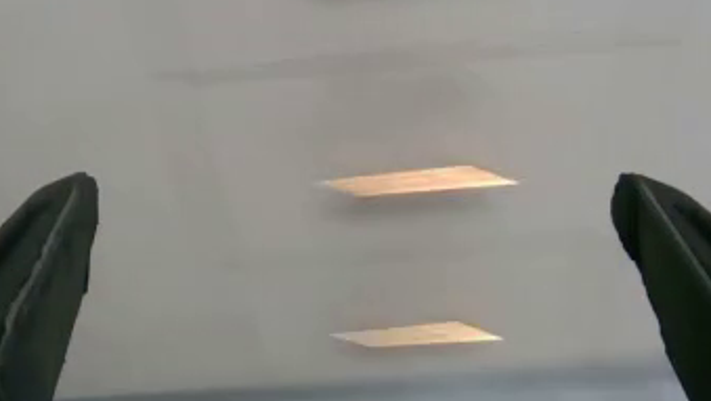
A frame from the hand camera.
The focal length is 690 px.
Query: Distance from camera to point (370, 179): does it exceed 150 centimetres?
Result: No
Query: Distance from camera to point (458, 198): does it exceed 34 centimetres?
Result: Yes
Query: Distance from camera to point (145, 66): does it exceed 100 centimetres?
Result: No
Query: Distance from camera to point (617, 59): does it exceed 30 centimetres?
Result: Yes
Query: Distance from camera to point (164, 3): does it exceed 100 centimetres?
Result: No
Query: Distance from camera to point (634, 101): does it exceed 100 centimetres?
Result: No
